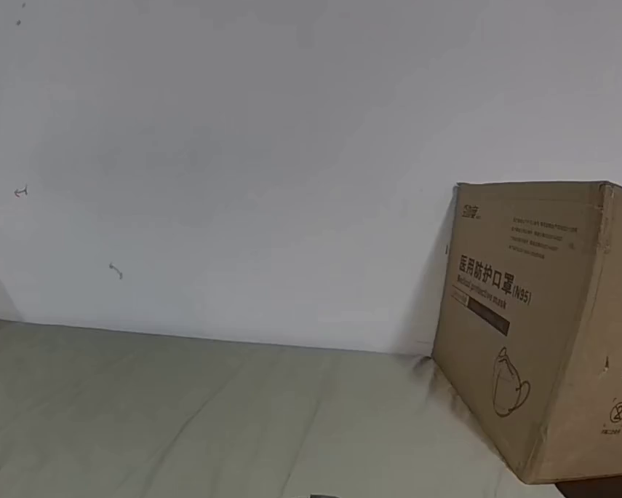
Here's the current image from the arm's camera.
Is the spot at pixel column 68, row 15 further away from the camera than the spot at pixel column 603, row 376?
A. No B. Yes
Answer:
B
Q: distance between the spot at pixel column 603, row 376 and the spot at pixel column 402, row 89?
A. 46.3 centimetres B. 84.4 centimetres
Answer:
B
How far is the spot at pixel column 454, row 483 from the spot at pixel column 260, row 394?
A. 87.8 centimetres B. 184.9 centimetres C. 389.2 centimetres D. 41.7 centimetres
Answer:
D
